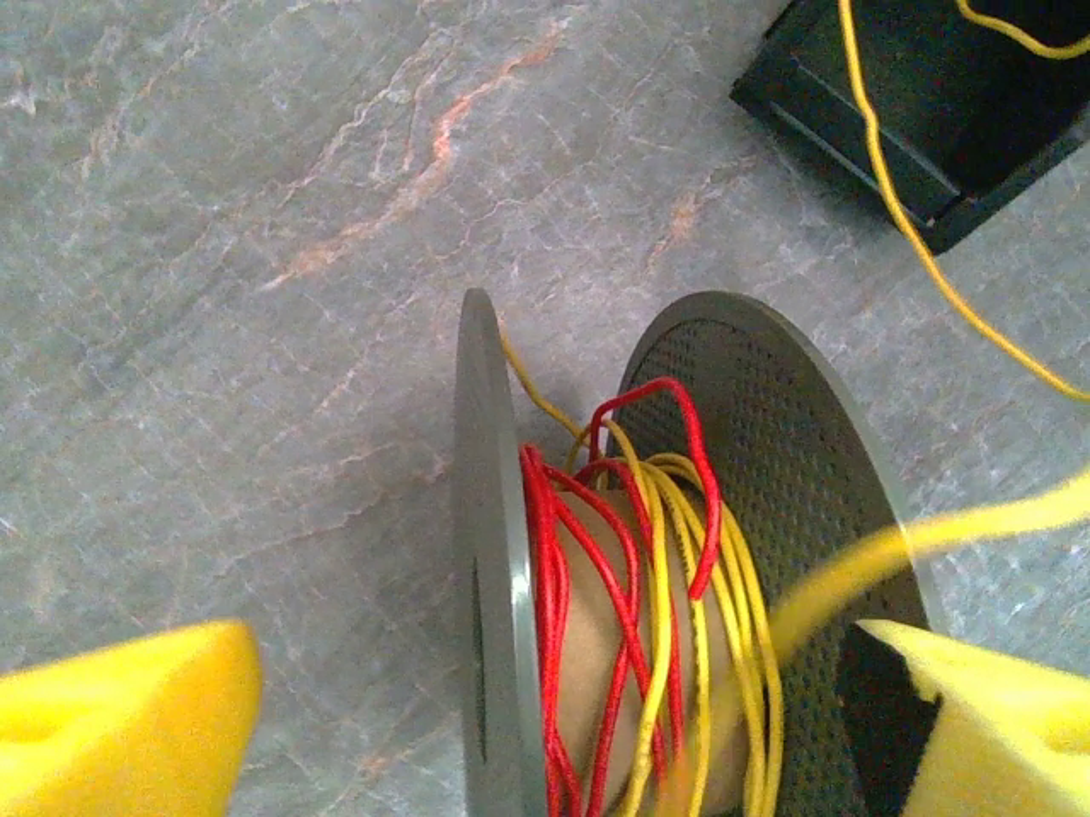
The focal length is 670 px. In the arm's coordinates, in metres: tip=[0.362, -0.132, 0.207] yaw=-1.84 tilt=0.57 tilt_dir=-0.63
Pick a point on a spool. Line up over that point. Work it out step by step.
Spool: pixel (775, 443)
Going straight down, the gripper lands at: (534, 643)
Gap right in the picture ≈ 0.062 m
Gap up in the picture ≈ 0.032 m
Picture right, in the arm's axes = (cos(yaw), sin(yaw)) = (cos(-1.84), sin(-1.84)) = (-0.266, -0.964)
Picture up, in the arm's axes = (-sin(yaw), cos(yaw)) = (0.964, -0.266)
Move = gap right × picture right + gap up × picture up = 0.062 × (-0.266, -0.964) + 0.032 × (0.964, -0.266) = (0.014, -0.068) m
Goal = tip + move = (0.362, -0.132) + (0.014, -0.068) = (0.376, -0.200) m
Distance to move = √(0.014² + (-0.068)²) = 0.069 m
Lined up to begin with (within 0.02 m)? 0.069 ≥ 0.02, so no
